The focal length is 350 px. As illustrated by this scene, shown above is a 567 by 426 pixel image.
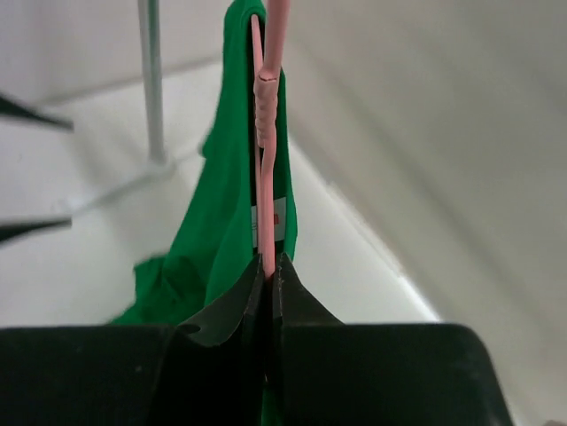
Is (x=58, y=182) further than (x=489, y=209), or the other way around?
(x=58, y=182)

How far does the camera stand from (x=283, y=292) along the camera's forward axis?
0.098 meters

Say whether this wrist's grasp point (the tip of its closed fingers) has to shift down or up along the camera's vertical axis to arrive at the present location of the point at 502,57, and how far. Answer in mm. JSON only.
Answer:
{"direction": "up", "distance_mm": 210}

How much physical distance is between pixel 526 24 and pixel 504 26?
2.3 cm

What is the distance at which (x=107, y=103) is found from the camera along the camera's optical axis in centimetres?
71.0

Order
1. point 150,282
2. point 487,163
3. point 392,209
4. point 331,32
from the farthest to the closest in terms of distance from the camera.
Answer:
point 392,209
point 331,32
point 150,282
point 487,163

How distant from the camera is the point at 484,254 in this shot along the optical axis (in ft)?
1.812

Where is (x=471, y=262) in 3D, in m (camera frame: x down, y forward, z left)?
(0.077, 0.577, -0.309)

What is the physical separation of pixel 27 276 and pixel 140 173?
23.8cm

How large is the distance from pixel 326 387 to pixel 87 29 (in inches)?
29.30

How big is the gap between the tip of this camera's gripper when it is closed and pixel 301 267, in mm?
511

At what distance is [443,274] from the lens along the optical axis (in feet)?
2.089

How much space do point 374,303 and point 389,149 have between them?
284 mm

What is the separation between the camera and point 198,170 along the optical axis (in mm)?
691

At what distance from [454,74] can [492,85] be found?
5.3 cm

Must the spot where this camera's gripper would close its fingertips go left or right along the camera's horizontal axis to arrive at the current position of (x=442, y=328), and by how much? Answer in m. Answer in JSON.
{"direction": "right", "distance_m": 0.021}

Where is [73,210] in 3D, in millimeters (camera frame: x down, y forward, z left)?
(-8, 584, 357)

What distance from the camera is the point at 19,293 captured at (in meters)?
0.517

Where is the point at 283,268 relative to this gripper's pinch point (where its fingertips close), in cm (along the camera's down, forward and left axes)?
(-0.1, -2.8, -0.5)

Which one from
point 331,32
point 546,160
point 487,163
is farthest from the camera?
point 331,32

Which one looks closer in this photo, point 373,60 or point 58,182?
point 373,60

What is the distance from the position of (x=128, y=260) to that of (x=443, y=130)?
1.763 ft

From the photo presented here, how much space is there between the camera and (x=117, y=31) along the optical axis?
63.2 cm

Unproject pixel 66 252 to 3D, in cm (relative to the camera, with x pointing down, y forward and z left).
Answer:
(5.9, 55.9, 35.2)

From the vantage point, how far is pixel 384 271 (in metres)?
0.695

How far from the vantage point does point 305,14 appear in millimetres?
629

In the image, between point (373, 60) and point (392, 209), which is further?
point (392, 209)
